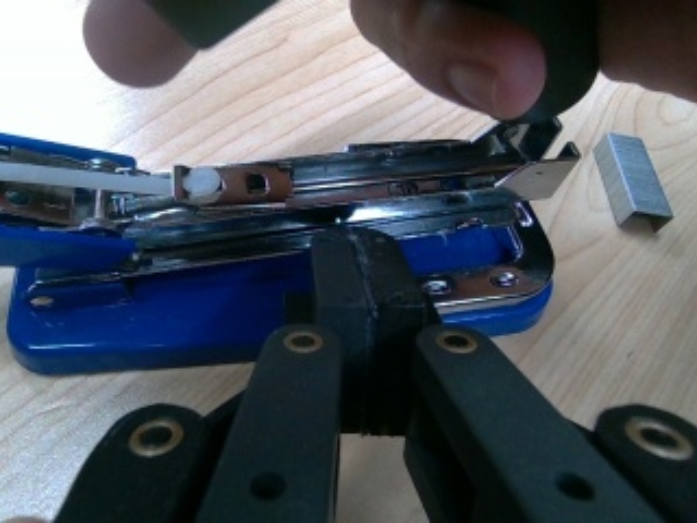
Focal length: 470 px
The camera is separated from the point at x=1, y=232 by 3 inches.
The camera is separated from the point at x=192, y=75 by 7 inches.
The camera is separated from the point at x=613, y=419 by 2 inches.
